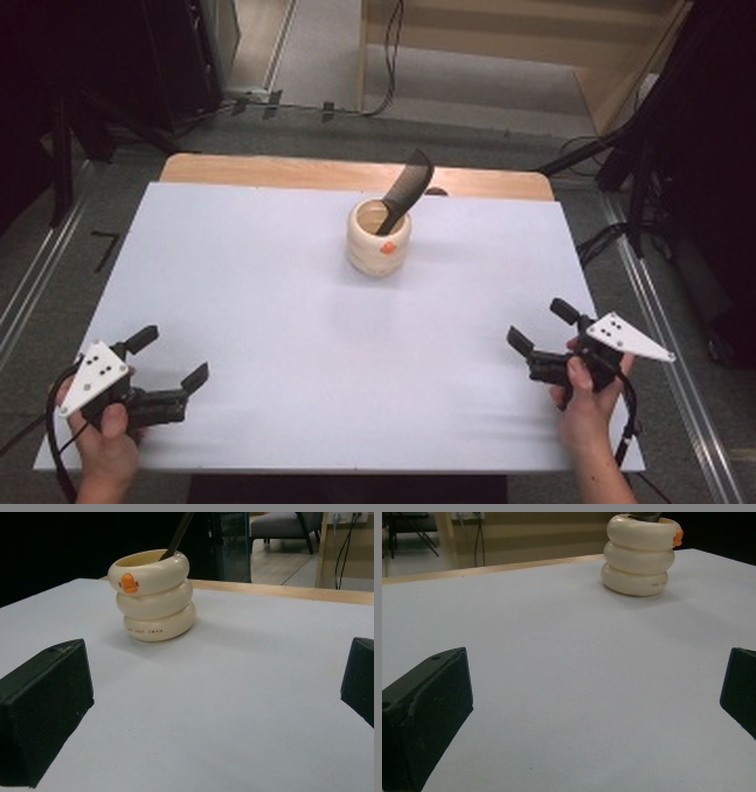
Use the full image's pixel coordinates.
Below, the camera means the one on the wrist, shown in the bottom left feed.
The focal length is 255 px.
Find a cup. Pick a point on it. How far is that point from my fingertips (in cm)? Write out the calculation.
Where the fingertips would meet: pixel (218, 666), depth ≈ 11.2 cm
Cup: pixel (152, 595), depth ≈ 30.2 cm
Ahead = object depth - fingertip depth = 30.2 - 11.2 = 19.0 cm
Right of the fingertips ≈ -6.3 cm
Down from the fingertips ≈ -7.4 cm
Total distance = √(ahead² + right² + down²) = √(19.0² + (-6.3)² + (-7.4)²) = 21.3 cm
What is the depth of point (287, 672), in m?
0.252
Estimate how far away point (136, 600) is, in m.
0.304
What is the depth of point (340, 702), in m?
0.210
